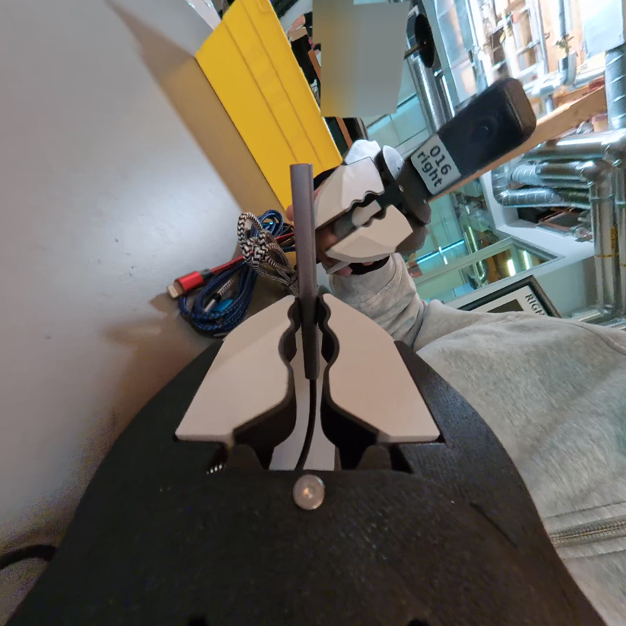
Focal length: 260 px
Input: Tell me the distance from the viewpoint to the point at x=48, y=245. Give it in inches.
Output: 3.8 inches.
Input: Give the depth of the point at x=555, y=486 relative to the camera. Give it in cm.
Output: 21.1 centimeters.
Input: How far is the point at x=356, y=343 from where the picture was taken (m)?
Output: 0.092 meters.
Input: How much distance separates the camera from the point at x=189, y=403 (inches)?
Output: 2.8 inches.
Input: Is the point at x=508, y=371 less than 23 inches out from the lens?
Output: Yes.
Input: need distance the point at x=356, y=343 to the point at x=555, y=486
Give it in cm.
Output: 25.1 centimeters.
